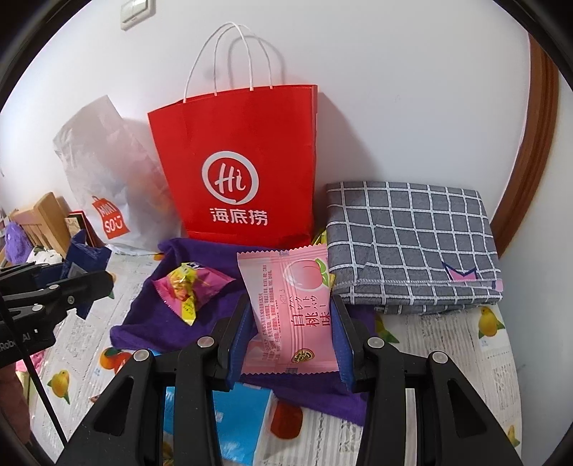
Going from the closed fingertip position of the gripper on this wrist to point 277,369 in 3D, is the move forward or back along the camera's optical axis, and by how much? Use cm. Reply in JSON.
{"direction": "back", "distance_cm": 2.6}

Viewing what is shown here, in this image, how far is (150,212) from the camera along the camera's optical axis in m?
0.332

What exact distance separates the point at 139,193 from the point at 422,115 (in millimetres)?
499

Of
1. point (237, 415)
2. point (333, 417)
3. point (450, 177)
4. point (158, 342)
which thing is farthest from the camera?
point (450, 177)

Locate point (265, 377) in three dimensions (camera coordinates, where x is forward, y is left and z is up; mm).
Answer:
(233, 31, -162)

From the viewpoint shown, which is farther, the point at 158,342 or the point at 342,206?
the point at 342,206

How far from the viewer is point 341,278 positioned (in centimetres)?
28.6

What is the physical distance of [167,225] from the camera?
14.47 inches

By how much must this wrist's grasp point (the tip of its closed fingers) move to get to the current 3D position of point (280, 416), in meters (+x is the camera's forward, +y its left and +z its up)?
(0.069, 0.014, -0.162)

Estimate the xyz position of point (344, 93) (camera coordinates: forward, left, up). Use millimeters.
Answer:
(282, -84, 238)

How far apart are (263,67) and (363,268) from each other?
1.122ft

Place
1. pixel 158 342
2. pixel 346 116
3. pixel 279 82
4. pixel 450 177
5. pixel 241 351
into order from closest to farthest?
1. pixel 241 351
2. pixel 158 342
3. pixel 279 82
4. pixel 346 116
5. pixel 450 177

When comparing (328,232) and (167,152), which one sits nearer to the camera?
(167,152)

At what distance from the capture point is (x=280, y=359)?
10.5 cm

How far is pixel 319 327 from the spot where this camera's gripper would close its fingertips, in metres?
0.026

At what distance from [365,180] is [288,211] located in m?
0.177

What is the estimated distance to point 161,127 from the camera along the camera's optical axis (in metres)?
0.234

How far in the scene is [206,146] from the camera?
0.831 feet

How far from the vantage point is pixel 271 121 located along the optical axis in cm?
22.7

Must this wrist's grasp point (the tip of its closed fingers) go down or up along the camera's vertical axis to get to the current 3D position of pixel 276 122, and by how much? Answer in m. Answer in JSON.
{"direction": "up", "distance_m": 0.177}

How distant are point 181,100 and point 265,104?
184 mm

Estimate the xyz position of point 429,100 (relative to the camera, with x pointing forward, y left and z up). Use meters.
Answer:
(0.256, -0.232, 0.241)

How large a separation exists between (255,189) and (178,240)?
190mm

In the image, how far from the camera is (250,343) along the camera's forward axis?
109 mm

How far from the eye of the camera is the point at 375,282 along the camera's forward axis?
0.276 m

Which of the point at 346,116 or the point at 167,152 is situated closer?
the point at 167,152

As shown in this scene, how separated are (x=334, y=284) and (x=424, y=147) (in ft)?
0.959
